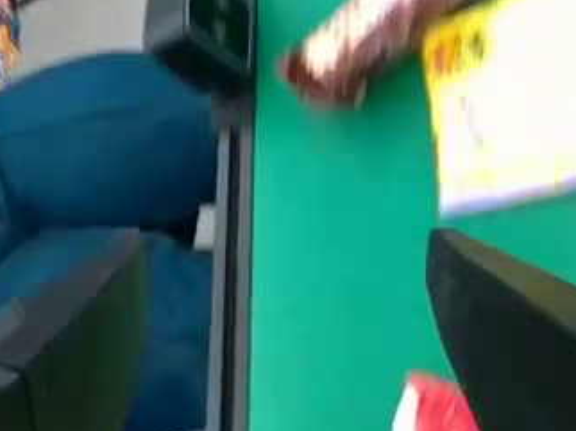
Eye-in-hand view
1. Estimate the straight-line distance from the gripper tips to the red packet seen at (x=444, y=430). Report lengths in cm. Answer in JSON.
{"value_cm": 10.5}
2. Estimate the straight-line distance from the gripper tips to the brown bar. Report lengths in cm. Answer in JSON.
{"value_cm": 13.7}
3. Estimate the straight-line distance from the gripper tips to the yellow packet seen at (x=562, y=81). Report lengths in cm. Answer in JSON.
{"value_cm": 13.3}
